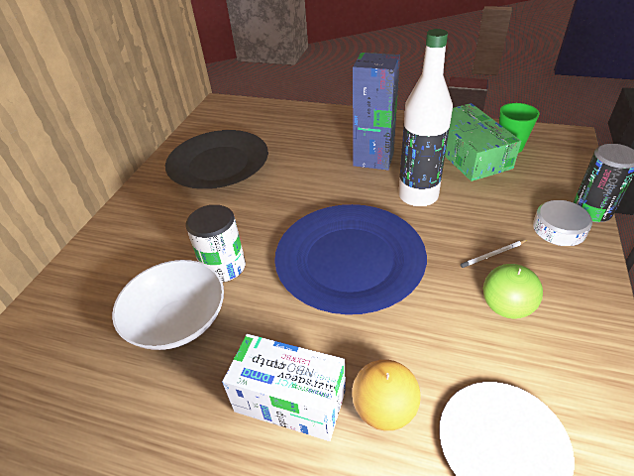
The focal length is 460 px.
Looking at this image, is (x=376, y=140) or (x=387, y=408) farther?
(x=376, y=140)

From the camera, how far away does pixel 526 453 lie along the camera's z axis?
1.744 ft

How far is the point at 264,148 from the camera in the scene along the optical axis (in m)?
1.001

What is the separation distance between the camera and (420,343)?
64.9 cm

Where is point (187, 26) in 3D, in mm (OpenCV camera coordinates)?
(-308, -503, 1098)

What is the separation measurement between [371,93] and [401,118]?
269mm

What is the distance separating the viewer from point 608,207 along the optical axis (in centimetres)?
77.1

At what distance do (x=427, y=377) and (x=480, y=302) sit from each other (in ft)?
0.510

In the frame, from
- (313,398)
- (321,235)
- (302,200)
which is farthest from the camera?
(302,200)

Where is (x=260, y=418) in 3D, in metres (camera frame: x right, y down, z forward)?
(-0.072, 0.228, 0.581)

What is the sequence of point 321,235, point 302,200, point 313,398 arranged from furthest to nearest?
1. point 302,200
2. point 321,235
3. point 313,398

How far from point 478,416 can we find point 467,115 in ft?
2.036

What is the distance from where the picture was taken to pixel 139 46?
946 millimetres

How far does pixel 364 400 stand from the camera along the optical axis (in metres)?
0.530

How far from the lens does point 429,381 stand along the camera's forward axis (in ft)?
1.992

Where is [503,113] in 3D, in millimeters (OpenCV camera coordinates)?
(385, -256, 950)

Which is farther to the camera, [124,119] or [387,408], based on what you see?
[124,119]

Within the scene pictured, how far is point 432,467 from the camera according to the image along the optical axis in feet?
1.741

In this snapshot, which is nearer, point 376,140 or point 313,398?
point 313,398

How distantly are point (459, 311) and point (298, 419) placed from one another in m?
0.291

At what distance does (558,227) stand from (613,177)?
0.372 feet

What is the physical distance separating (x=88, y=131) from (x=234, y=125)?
351mm

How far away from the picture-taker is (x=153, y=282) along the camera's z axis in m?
0.728
